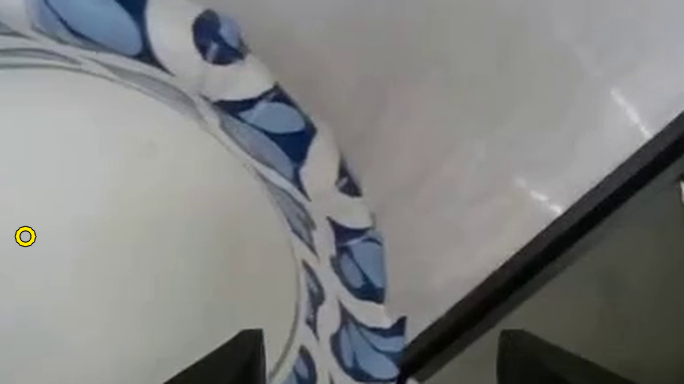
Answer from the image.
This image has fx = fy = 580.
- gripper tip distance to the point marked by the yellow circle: 106 mm
